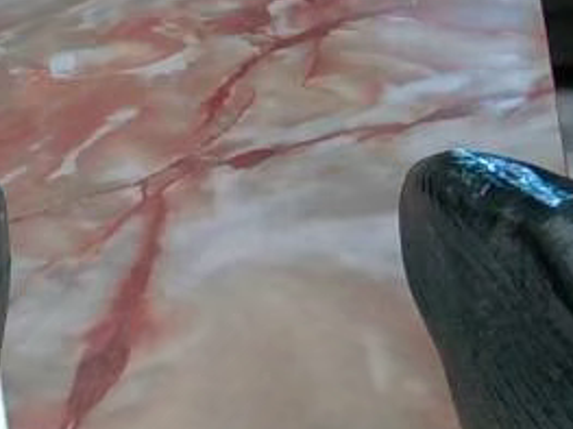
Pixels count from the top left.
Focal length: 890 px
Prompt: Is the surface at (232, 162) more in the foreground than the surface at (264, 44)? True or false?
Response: True.

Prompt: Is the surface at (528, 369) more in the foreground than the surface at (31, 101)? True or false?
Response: True.

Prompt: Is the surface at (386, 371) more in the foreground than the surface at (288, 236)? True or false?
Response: True.

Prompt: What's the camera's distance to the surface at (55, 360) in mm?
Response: About 260 millimeters.

